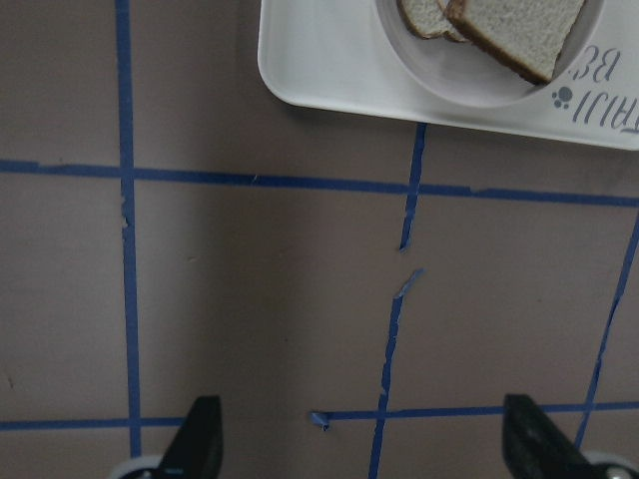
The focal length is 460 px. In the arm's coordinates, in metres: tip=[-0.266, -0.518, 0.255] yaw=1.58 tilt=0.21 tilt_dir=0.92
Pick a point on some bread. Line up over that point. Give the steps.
Bread: at (522, 32)
Where the gripper would land: (288, 238)
Error right in the picture ≈ 0.179 m
Error up in the picture ≈ 0.160 m
Picture right, in the arm's axes = (cos(yaw), sin(yaw)) = (cos(1.58), sin(1.58)) = (-0.009, 1.000)
Picture up, in the arm's axes = (-sin(yaw), cos(yaw)) = (-1.000, -0.009)
Move = error right × picture right + error up × picture up = 0.179 × (-0.009, 1.000) + 0.160 × (-1.000, -0.009) = (-0.162, 0.178) m
New position = tip + move = (-0.266, -0.518) + (-0.162, 0.178) = (-0.428, -0.340) m
Length of the move = √((-0.162)² + 0.178²) = 0.241 m
Lined up already (within 0.02 m)? 0.241 ≥ 0.02, so no
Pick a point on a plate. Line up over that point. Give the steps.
Plate: at (453, 70)
Where the gripper would land: (288, 238)
Error right in the picture ≈ 0.144 m
Error up in the picture ≈ 0.138 m
Picture right, in the arm's axes = (cos(yaw), sin(yaw)) = (cos(1.58), sin(1.58)) = (-0.009, 1.000)
Picture up, in the arm's axes = (-sin(yaw), cos(yaw)) = (-1.000, -0.009)
Move = error right × picture right + error up × picture up = 0.144 × (-0.009, 1.000) + 0.138 × (-1.000, -0.009) = (-0.139, 0.143) m
New position = tip + move = (-0.266, -0.518) + (-0.139, 0.143) = (-0.405, -0.375) m
Length of the move = √((-0.139)² + 0.143²) = 0.199 m
Lined up already (within 0.02 m)? 0.199 ≥ 0.02, so no
